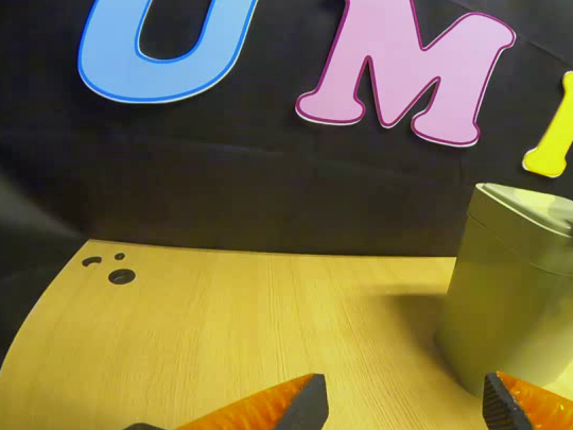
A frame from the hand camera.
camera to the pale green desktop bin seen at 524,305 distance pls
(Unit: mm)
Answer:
287 mm
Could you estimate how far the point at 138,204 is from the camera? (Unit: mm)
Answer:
613 mm
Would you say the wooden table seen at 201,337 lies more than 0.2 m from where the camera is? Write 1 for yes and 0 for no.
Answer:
1
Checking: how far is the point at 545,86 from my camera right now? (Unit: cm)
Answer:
49.8 cm
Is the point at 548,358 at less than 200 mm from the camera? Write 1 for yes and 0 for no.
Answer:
0
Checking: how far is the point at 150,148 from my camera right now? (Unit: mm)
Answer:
538 mm
